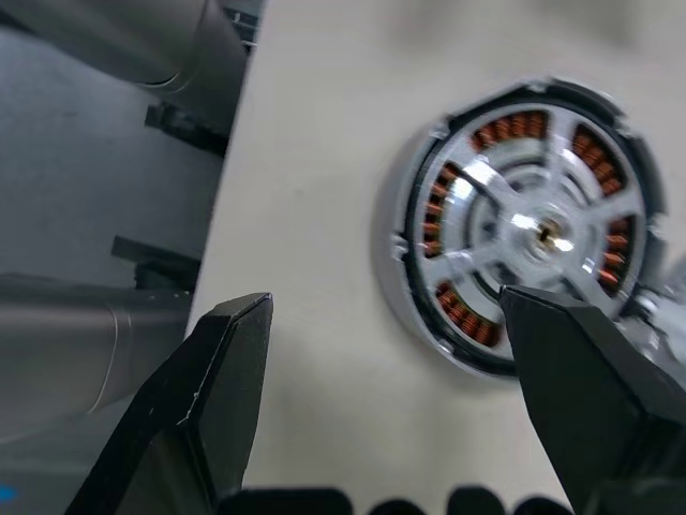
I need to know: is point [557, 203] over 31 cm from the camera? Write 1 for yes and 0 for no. 0
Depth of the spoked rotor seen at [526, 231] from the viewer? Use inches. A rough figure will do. Approx. 5 in.
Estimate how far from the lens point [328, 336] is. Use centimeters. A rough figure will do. Approx. 15 cm.
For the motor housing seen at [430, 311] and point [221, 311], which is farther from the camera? The motor housing seen at [430, 311].
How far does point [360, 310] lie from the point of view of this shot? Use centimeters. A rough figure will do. Approx. 16 cm.
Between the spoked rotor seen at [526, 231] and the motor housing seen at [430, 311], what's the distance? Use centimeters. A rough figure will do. Approx. 4 cm.
